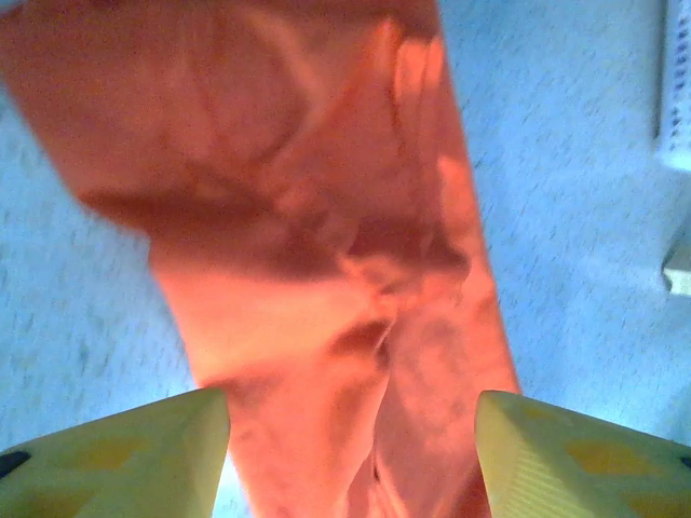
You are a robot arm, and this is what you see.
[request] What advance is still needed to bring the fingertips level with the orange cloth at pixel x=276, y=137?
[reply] 0.13 meters.
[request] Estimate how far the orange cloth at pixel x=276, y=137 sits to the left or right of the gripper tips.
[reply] 0.04 meters to the left.
